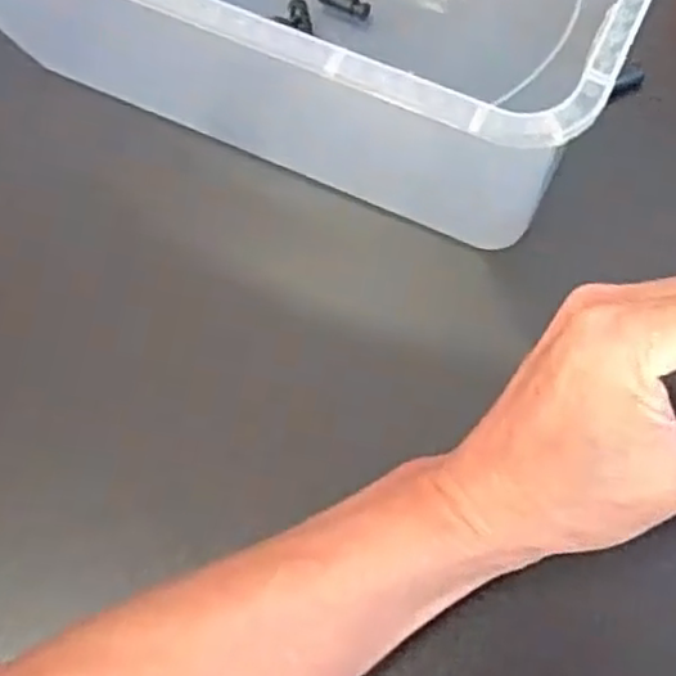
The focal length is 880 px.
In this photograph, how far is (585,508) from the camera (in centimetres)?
27.4

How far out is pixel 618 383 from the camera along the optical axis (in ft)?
0.827

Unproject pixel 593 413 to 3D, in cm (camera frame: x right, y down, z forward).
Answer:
(7.8, 2.3, 25.9)

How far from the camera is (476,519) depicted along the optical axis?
0.929 feet

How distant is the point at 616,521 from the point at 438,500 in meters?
0.058

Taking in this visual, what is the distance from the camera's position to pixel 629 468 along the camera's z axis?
0.871ft

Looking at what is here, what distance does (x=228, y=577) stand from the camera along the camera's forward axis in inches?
12.08

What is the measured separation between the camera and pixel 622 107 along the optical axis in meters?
0.506

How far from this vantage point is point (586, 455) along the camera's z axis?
26.6cm

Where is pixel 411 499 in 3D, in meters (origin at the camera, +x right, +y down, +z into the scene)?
(0.027, 0.054, 0.300)

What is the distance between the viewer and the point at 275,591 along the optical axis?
294mm

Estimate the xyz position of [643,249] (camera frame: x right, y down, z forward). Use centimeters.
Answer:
(19.1, -5.5, 52.3)

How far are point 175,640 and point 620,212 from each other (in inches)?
14.18

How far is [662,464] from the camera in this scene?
0.264 m
